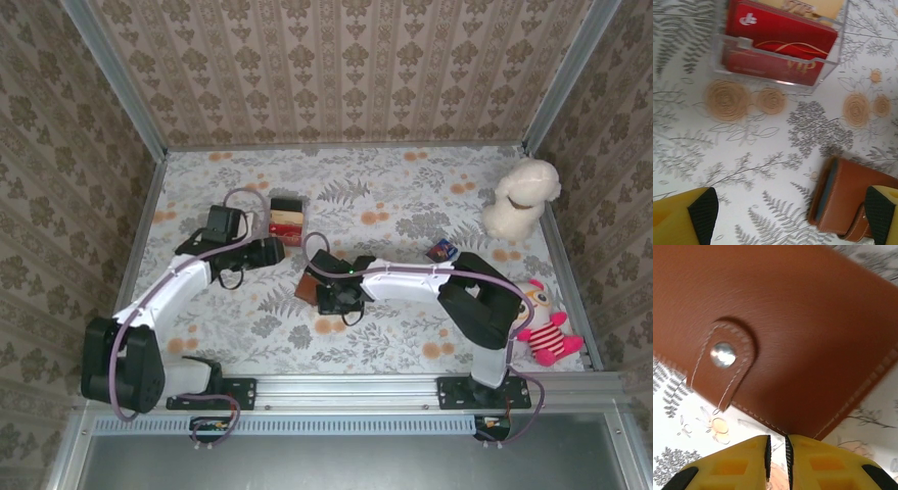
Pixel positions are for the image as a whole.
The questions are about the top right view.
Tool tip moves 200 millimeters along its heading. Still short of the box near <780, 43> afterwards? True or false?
false
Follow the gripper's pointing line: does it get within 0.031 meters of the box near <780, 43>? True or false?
false
